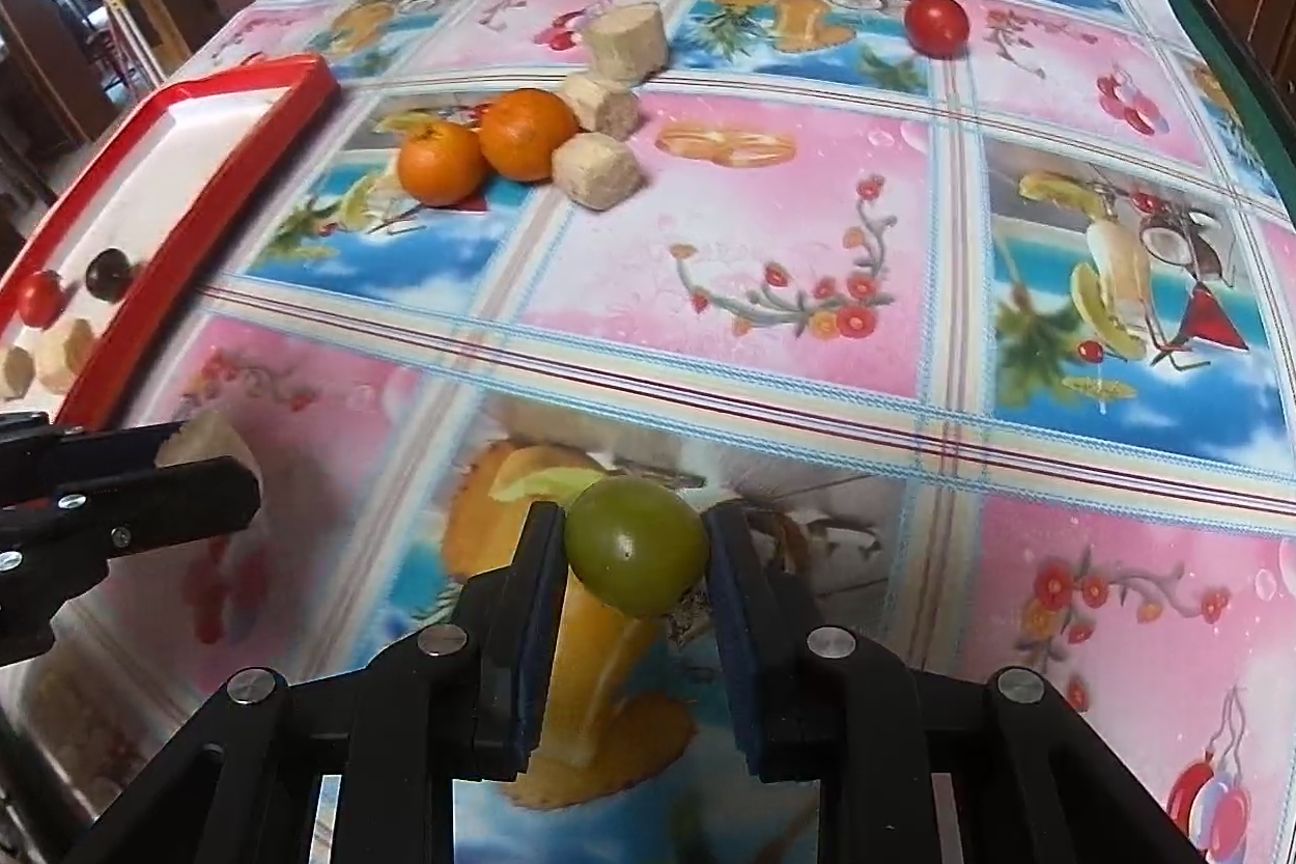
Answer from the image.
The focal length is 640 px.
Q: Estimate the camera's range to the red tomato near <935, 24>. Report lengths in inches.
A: 9.1 in from the camera.
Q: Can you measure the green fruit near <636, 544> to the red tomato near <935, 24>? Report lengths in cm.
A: 25.6 cm or so.
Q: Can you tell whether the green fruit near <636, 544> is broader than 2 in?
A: No.
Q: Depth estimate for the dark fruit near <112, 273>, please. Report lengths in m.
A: Close to 0.240 m.
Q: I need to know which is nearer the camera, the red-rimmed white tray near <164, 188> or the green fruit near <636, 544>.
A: Pretty sure it's the green fruit.
